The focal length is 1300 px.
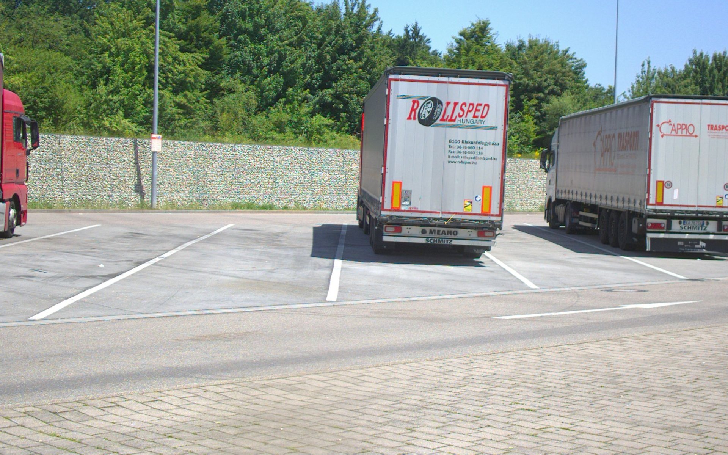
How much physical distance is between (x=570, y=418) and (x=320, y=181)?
152ft

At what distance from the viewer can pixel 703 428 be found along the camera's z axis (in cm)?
829

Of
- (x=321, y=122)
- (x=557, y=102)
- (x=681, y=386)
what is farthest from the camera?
(x=557, y=102)

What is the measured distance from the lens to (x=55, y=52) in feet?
162

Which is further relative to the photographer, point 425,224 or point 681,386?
point 425,224

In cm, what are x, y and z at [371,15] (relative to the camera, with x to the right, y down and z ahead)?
(44, -975, 6160)

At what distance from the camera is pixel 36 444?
7.16 m

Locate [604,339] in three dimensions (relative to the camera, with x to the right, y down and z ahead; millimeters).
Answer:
(2602, 1241, 13939)

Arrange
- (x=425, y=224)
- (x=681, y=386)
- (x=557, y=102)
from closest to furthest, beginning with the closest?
1. (x=681, y=386)
2. (x=425, y=224)
3. (x=557, y=102)

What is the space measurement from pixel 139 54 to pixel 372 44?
1357cm

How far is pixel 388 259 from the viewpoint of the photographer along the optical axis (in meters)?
27.5

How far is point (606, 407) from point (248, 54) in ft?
159

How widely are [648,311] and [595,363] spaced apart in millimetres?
6957

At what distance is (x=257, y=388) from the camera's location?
9099mm

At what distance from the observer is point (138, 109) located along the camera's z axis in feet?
169

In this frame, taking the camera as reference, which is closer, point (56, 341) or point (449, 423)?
point (449, 423)

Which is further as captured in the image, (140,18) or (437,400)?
(140,18)

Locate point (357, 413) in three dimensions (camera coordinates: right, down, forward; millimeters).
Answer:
(-24, 1218, 8357)

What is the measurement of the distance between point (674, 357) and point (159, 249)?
17.1 meters

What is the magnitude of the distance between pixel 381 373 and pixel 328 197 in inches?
1756

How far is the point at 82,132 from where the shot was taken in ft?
157

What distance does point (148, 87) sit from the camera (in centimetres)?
5085

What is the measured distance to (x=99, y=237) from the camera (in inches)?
1209
